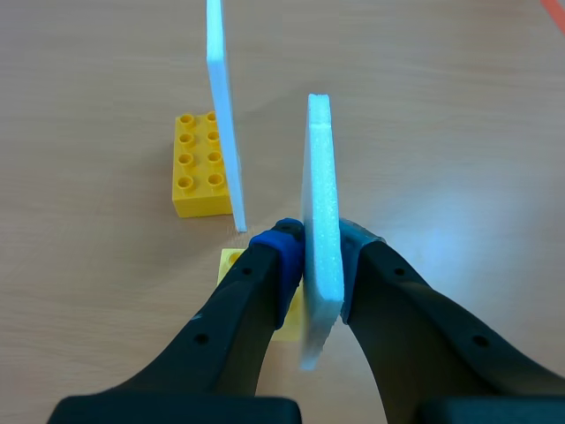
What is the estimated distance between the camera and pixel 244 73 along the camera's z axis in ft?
0.858

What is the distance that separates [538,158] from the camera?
0.233m

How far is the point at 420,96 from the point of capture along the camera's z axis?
25.9 cm

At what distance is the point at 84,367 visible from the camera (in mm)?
154

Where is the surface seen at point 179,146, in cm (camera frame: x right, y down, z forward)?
(-5.6, -3.9, 18.4)

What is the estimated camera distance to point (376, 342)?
96mm

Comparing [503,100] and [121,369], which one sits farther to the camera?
[503,100]

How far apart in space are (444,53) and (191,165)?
0.241 metres

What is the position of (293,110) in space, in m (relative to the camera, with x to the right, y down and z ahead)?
(0.006, -0.076, 0.244)

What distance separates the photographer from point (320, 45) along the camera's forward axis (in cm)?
28.5

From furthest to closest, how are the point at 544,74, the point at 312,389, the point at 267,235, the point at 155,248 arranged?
1. the point at 544,74
2. the point at 155,248
3. the point at 312,389
4. the point at 267,235

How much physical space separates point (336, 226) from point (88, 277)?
143mm

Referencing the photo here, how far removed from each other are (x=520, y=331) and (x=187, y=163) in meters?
0.187

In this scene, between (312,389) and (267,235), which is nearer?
(267,235)

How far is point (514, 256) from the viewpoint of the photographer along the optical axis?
0.193 m

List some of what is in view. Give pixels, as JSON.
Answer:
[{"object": "yellow brick", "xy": [229, 262]}]

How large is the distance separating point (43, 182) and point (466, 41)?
34.5 centimetres

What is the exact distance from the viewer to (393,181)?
0.708ft
